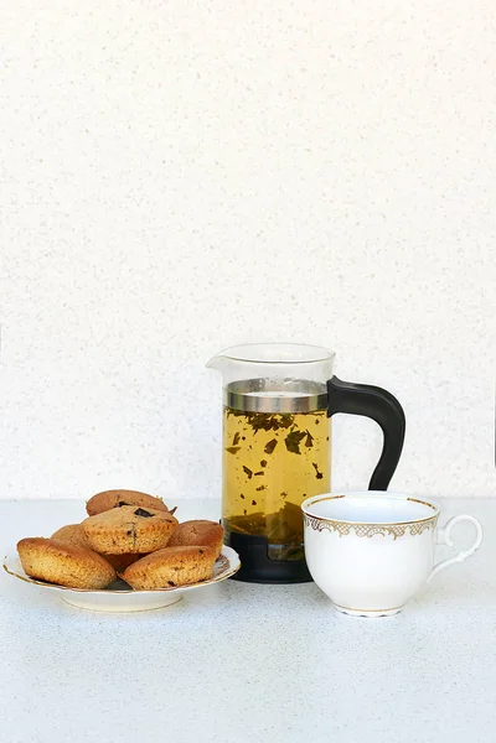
From the look of it, the gold rim on teacup located at 370,525 is 1.21 meters from the camera.
From the gold rim on teacup located at 370,525 to the glass teapot located at 287,447 it is 0.12 meters.
From where the picture was taken, the stack of cookies located at 124,545 is about 1.23 meters away.
From where the picture was taken, the white teacup located at 376,547 is about 1.21 meters away.
The camera is separated from the coconut cookie located at 65,564 by 1.21 meters.
From where the picture was taken, the glass teapot located at 287,447 is about 1.30 meters away.
The difference in camera distance, point 490,363 minus the metal plunger lid located at 275,395, is 0.31 meters.
The z-distance from the camera to point 284,504 is 1.31 meters.
